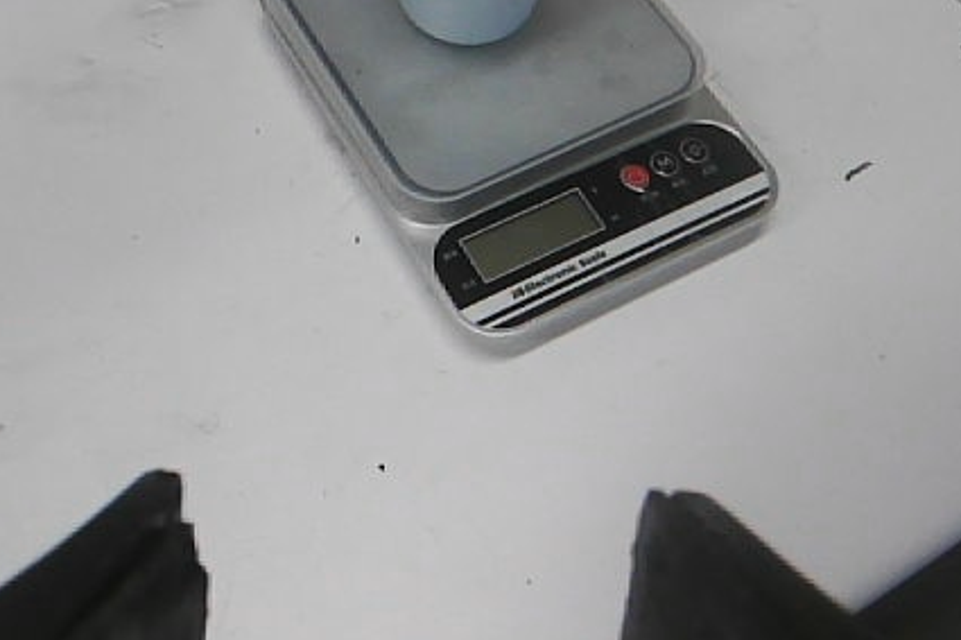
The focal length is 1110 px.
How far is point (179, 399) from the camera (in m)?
0.41
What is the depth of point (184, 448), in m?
0.40
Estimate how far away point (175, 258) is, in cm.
43.5
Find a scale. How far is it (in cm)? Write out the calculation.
Position in the image: (557, 168)
Edge pixels: (370, 179), (658, 5)
Span in the image = √((658 - 370)² + (179 - 5)²) = 336 px
True span ≈ 14.3 cm
Depth = focal length · true span / span in the image = 1110 · 14.3 / 336 = 47.2 cm
